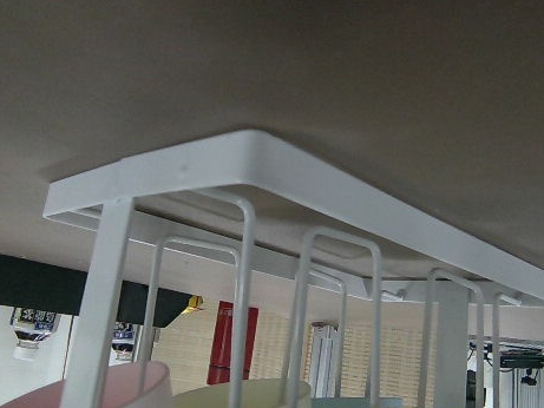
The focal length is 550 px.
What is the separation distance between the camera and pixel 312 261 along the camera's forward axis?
337mm

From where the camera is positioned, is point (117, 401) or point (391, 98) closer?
point (391, 98)

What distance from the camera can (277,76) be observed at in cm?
11.3

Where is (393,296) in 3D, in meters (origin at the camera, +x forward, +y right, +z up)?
(0.357, 0.080, -0.061)

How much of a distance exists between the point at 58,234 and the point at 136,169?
0.216 metres

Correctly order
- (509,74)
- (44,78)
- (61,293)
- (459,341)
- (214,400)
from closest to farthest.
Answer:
(509,74), (44,78), (214,400), (459,341), (61,293)

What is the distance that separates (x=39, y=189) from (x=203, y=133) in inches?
4.90

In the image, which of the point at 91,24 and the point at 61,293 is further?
the point at 61,293

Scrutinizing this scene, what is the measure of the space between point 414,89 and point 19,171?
167mm

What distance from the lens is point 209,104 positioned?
0.430ft

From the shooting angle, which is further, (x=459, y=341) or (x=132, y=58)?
(x=459, y=341)

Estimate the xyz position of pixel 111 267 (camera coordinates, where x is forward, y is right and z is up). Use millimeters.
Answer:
(171, -49, -19)

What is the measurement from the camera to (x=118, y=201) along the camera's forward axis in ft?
0.591

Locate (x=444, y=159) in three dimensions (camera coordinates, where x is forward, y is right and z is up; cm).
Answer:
(14.3, 4.5, 1.2)

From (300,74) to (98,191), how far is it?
0.106 meters

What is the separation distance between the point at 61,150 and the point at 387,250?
159mm

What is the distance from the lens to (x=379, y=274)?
0.699 ft

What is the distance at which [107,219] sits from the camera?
7.16 inches

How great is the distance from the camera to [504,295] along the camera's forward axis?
29.9 cm

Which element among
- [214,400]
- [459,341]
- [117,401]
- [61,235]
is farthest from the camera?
[61,235]

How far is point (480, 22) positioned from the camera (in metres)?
0.085

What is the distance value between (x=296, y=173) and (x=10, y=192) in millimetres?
171

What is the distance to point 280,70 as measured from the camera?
11.0cm
